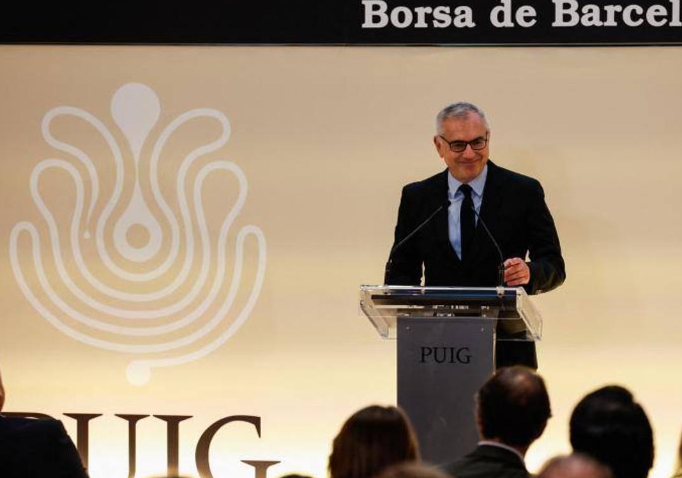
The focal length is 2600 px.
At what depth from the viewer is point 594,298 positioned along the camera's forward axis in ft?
40.8

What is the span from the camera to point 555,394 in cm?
1239

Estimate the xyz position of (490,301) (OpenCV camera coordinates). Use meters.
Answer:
(0.49, 0.21, 8.49)

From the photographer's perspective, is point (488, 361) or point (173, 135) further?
point (173, 135)

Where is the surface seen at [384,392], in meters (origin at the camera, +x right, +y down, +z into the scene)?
(0.21, 0.75, 12.65)

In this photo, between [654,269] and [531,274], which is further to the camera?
[654,269]

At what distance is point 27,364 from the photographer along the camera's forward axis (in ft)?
42.6

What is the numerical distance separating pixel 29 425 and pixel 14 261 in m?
5.38

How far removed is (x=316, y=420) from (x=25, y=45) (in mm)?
2387

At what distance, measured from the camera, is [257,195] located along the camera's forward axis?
503 inches

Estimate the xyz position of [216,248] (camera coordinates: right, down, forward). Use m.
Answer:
(-0.61, 0.05, 12.83)

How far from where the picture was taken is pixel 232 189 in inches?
505

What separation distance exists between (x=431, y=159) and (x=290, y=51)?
87cm

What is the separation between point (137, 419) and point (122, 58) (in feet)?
5.86

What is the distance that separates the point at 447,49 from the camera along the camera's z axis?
41.1ft

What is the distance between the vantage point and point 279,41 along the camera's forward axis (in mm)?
12691

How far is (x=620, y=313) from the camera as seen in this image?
489 inches

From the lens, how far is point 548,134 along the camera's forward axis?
491 inches

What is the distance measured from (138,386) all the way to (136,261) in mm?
627

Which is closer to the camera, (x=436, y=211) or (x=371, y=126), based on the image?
(x=436, y=211)

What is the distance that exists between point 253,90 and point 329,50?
425 millimetres
